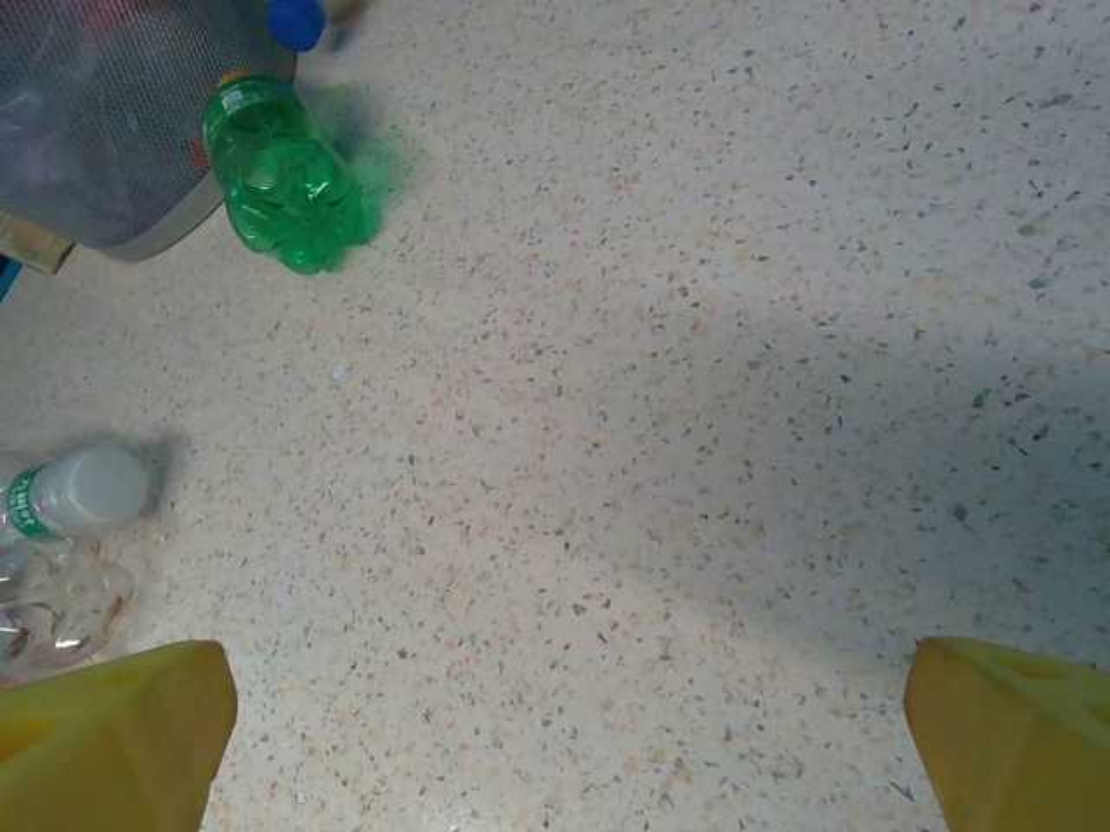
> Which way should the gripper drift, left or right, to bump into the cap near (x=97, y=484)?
left
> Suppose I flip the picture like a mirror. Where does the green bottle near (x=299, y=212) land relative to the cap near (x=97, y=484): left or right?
left
